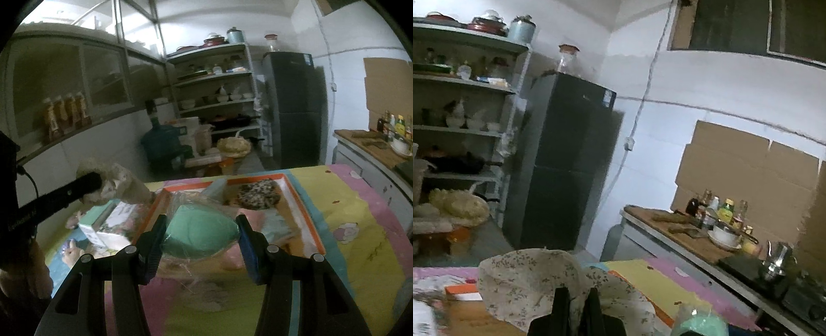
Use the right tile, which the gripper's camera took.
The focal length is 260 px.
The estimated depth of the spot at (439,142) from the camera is 1.69 meters.
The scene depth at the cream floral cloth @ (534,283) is 0.11 meters.
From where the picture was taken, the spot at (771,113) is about 1.39 meters away.
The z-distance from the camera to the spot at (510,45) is 1.73 meters.
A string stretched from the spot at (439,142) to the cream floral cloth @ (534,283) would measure 2.10 meters.
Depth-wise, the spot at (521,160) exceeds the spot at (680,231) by 0.84 meters.
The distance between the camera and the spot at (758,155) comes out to 1.41 meters.
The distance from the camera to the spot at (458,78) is 1.52 meters.
